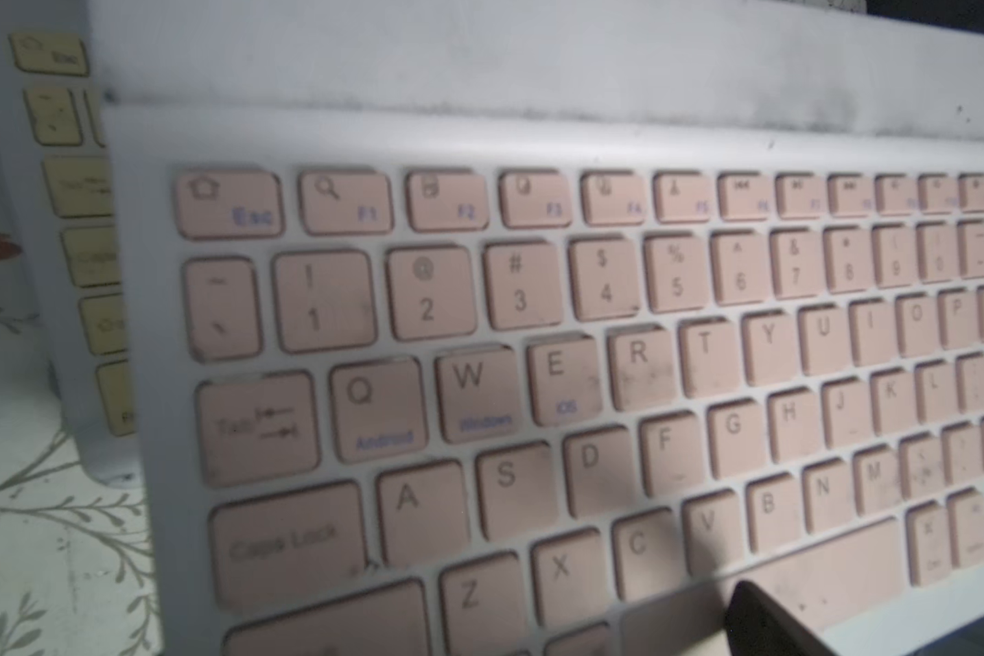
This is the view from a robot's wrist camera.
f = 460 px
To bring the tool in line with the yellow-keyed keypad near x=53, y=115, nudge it left.
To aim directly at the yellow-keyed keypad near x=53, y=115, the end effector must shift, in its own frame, up.
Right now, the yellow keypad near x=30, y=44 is 6.9 in from the gripper tips.
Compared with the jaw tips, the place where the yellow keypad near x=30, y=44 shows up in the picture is higher.
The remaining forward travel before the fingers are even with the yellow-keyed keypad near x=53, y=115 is 2.9 in.
